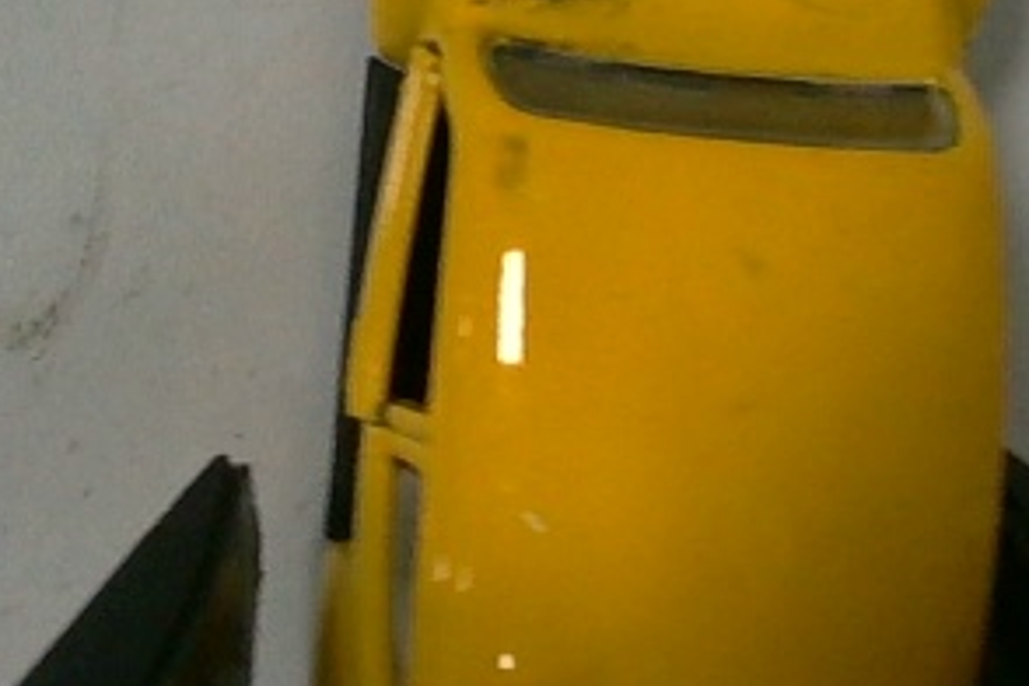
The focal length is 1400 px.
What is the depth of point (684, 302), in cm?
7.9
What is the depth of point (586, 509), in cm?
7.7
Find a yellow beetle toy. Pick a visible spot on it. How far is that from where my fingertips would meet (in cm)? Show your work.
Where the fingertips would meet: at (531, 476), depth ≈ 10.0 cm
Yellow beetle toy: at (684, 362), depth ≈ 7.8 cm
Ahead = object depth − fingertip depth = 7.8 − 10.0 = -2.2 cm
Right of the fingertips ≈ 0.7 cm
Down from the fingertips ≈ -1.1 cm
Total distance = √(ahead² + right² + down²) = √((-2.2)² + 0.7² + (-1.1)²) = 2.6 cm
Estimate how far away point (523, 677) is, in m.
0.08
